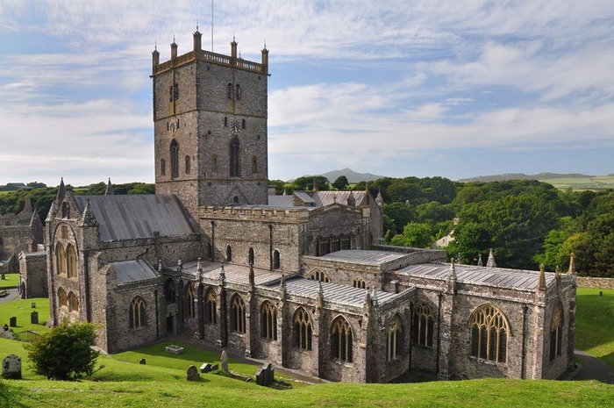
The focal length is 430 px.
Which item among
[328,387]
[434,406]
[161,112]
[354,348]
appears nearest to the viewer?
[434,406]

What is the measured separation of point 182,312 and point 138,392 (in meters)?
17.9

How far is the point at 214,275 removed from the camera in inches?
1300

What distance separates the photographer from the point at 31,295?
48.8 m

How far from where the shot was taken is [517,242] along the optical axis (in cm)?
5366

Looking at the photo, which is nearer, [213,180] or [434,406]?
[434,406]

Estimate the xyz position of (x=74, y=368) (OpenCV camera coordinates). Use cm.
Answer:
(-1168, 826, 2156)

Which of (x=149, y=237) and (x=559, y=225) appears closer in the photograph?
(x=149, y=237)

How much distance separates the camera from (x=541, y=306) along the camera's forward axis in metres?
22.7

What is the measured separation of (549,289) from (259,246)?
20.3m

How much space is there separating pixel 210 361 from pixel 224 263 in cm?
947

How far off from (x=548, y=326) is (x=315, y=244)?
16.4m

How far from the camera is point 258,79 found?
4175cm

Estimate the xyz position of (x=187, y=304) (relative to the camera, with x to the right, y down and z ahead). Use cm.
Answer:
(-963, 804, 3444)

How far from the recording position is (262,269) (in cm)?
3397

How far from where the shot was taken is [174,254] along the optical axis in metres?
36.9

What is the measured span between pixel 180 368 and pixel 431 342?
16.1m

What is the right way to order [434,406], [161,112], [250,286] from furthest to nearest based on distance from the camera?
[161,112] > [250,286] > [434,406]

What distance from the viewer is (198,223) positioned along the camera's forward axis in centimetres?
3856

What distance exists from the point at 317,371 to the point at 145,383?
34.9 ft

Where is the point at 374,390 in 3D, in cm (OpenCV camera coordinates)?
(302, 829, 1902)

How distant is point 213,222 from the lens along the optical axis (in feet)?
123

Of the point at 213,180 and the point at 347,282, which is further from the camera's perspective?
the point at 213,180
